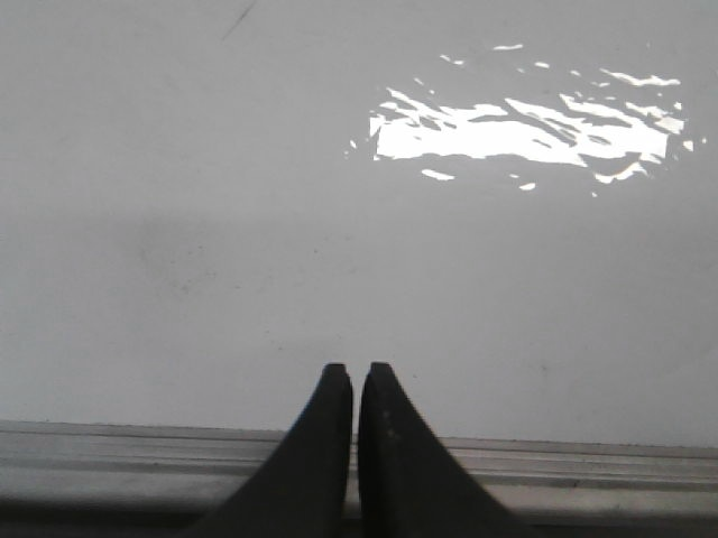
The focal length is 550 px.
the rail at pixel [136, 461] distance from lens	5.7 inches.
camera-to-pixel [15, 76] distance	6.5 inches.
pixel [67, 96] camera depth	6.5 inches.
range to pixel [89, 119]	6.5 inches.
